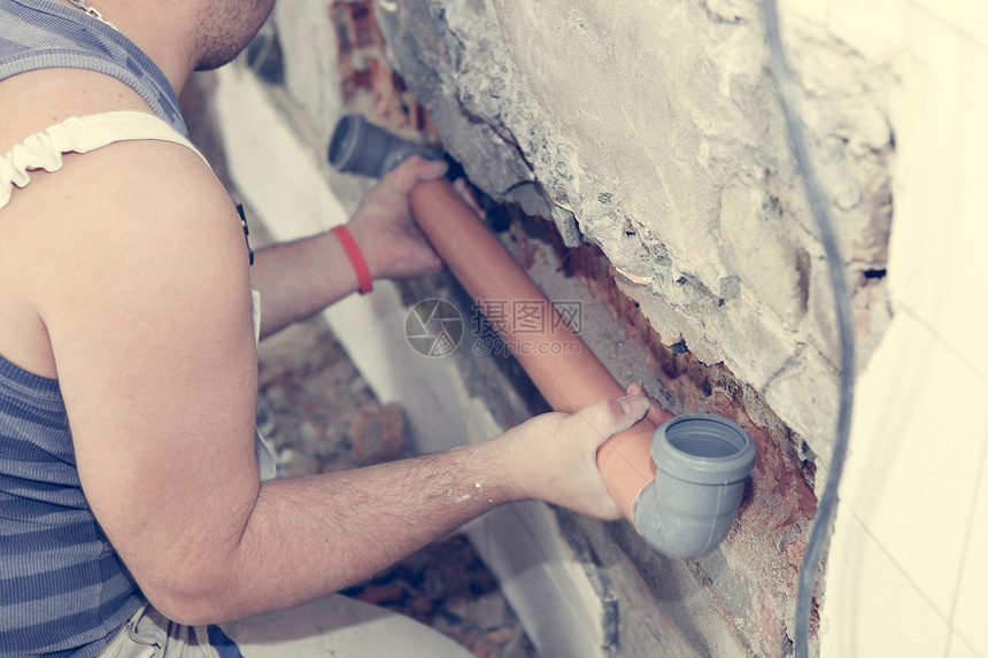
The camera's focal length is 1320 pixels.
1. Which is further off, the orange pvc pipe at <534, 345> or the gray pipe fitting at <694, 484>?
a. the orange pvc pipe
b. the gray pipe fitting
a
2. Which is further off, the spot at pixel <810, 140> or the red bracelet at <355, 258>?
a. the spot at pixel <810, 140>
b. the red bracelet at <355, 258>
b
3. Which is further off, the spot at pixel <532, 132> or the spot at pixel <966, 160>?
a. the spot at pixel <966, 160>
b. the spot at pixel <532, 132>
b
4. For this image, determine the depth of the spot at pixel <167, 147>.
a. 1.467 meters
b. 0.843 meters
b
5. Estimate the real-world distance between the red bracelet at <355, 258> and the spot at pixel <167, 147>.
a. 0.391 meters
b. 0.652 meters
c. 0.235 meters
a
